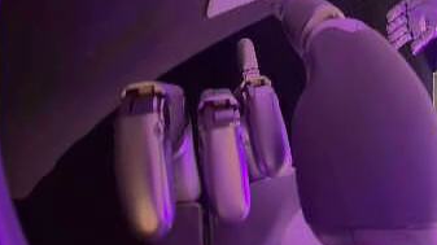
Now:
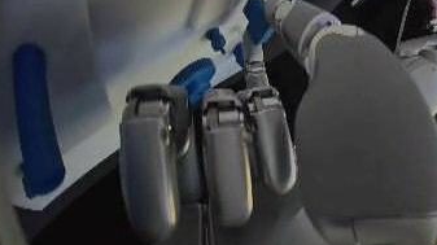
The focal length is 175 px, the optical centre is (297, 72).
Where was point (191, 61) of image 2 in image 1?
out of view
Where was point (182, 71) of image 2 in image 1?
out of view
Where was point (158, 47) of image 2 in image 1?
out of view
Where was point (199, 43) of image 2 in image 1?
out of view
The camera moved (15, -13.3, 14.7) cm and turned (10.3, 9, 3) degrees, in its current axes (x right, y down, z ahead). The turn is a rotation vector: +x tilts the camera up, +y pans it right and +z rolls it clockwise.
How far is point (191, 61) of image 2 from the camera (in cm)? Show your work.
Same point in image 1: out of view, so can't triangulate
Depth: about 15.9 cm
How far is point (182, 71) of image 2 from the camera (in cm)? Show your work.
Same point in image 1: out of view, so can't triangulate
Depth: about 15.5 cm
